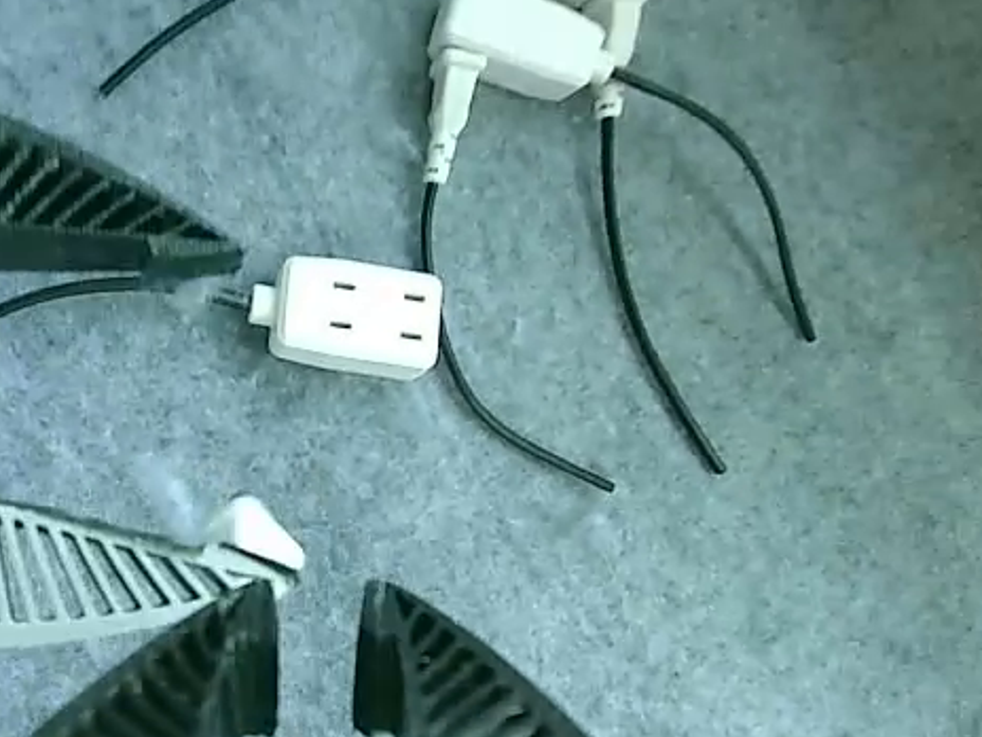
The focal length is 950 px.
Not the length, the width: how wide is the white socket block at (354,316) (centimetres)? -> My estimate is 3.4 cm.
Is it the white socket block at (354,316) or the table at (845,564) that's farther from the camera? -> The table.
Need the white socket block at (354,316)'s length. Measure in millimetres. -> It comes to about 57 mm.
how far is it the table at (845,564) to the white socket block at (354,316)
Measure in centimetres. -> Approximately 20.7 cm.
